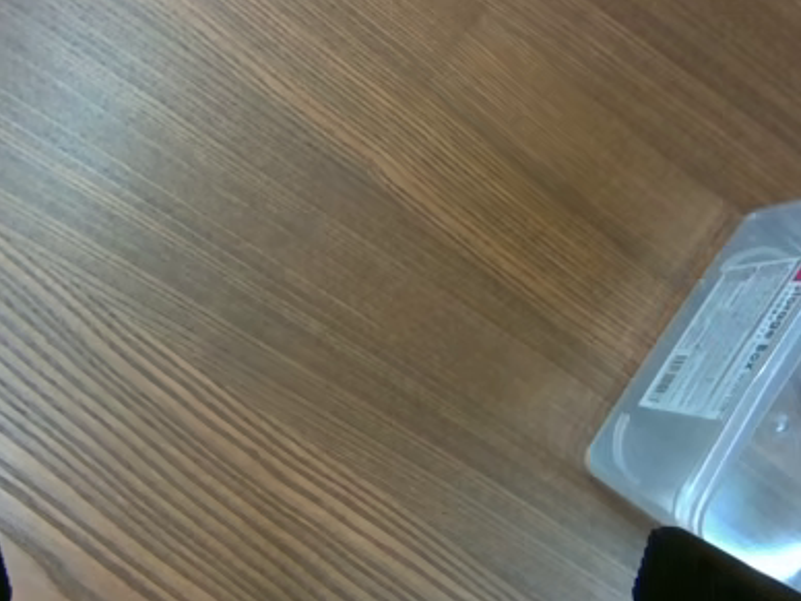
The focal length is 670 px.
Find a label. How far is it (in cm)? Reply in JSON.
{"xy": [760, 290], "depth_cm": 27.9}
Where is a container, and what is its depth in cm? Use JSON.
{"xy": [713, 447], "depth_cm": 24.0}
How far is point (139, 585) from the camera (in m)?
0.313
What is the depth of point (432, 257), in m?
0.322
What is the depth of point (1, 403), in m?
0.302
